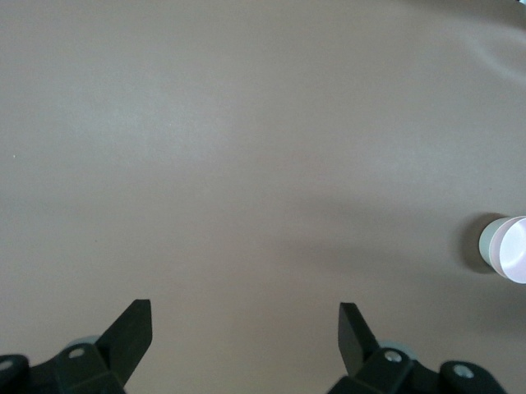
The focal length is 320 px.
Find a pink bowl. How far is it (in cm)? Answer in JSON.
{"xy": [514, 250], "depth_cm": 55.9}
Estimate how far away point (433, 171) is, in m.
0.589
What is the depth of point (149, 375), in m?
0.612
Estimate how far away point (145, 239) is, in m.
0.587
